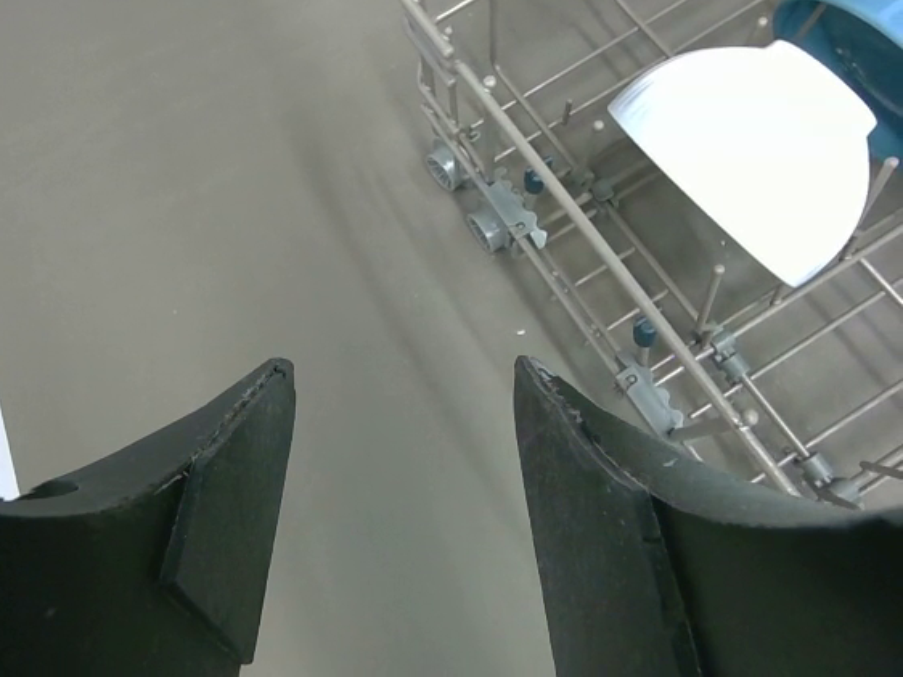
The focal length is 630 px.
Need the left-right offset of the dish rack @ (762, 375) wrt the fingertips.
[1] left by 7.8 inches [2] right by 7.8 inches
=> 2
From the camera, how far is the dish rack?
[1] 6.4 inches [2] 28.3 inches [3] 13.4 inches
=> 3
